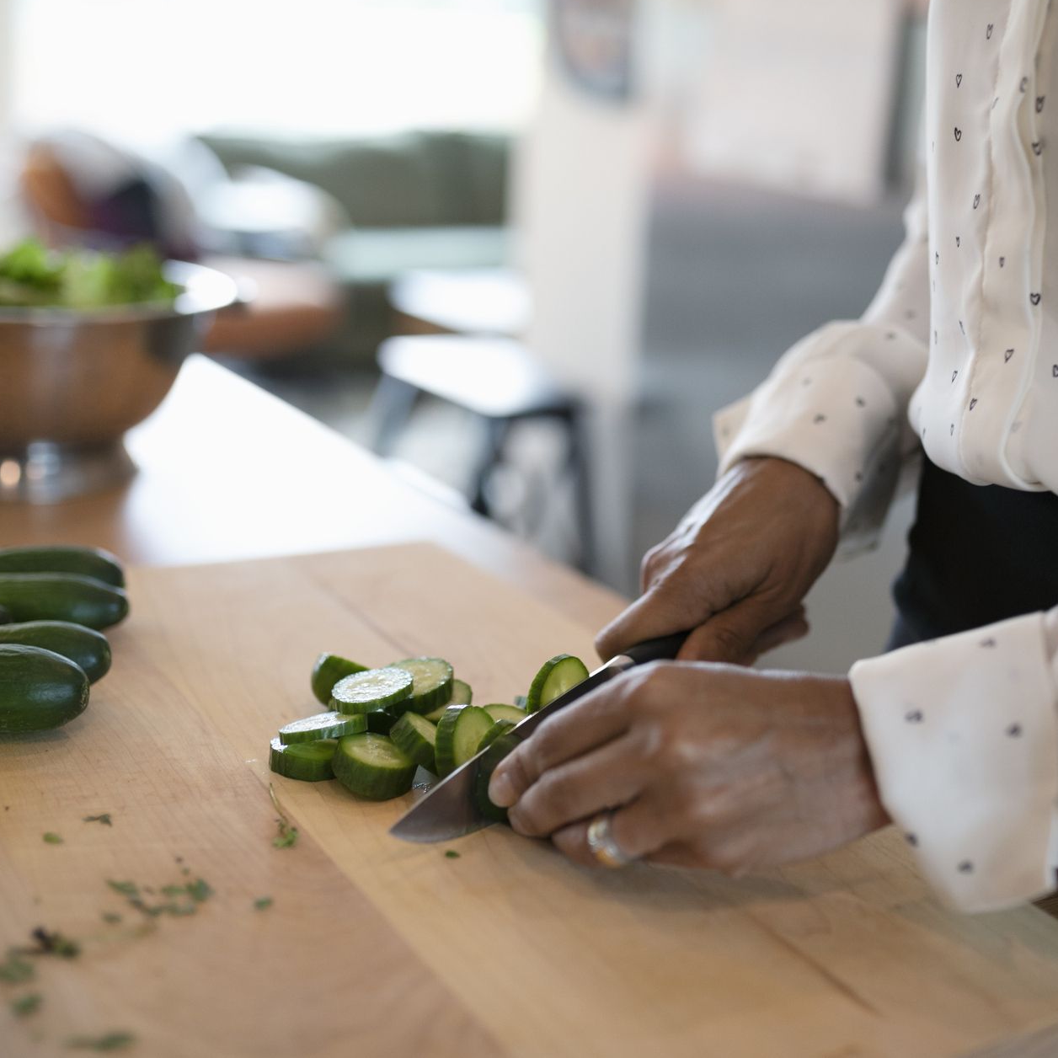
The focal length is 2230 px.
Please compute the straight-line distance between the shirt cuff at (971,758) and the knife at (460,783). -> 9.2 in
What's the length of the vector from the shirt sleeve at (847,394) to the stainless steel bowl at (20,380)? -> 22.3 in
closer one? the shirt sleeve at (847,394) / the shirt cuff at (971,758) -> the shirt cuff
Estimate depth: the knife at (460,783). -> 39.1 in
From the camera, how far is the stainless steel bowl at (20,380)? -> 56.6 in
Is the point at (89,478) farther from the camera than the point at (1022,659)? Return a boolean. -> true
